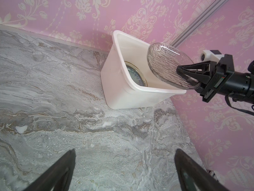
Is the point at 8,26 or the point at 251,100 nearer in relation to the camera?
the point at 251,100

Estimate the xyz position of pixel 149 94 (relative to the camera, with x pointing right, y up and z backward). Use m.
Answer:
(0.077, 0.003, -0.363)

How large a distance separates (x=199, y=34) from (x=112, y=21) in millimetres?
530

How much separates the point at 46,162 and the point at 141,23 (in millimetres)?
618

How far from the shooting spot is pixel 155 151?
0.45 m

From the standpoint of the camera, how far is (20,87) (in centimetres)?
28.9

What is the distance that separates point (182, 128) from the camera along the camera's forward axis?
645mm

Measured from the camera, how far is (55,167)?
0.235 ft

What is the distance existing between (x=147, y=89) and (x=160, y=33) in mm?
484

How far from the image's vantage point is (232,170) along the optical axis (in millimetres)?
558

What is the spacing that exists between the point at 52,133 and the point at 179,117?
66.5cm

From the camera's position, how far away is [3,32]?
1.077 feet

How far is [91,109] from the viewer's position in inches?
14.78

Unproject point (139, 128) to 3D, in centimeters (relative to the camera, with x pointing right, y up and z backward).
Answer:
(5.4, -13.0, -46.0)

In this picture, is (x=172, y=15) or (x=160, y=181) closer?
(x=160, y=181)

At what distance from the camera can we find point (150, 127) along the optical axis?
0.50 metres
